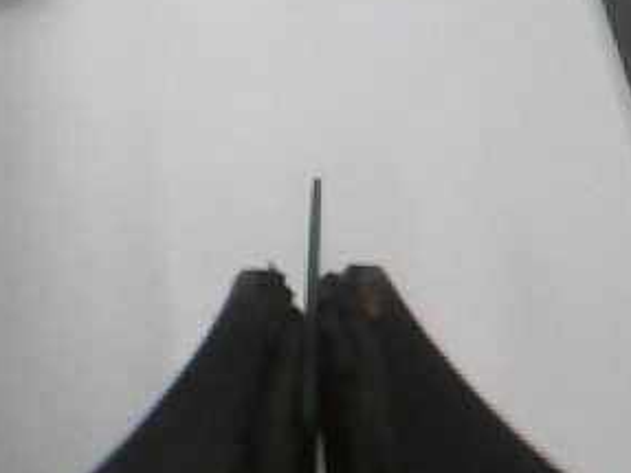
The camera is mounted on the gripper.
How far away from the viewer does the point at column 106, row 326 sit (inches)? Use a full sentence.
The point at column 106, row 326 appears at a camera distance of 12.8 in.

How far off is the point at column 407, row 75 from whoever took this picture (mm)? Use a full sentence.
The point at column 407, row 75 is at a depth of 359 mm.

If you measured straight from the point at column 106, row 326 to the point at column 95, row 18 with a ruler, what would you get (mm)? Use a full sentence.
The distance of the point at column 106, row 326 from the point at column 95, row 18 is about 107 mm.

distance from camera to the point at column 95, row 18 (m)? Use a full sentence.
The camera is separated from the point at column 95, row 18 by 0.361 m.

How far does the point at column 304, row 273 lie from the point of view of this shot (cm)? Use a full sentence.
The point at column 304, row 273 sits 33.3 cm from the camera.

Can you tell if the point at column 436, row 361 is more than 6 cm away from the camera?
yep

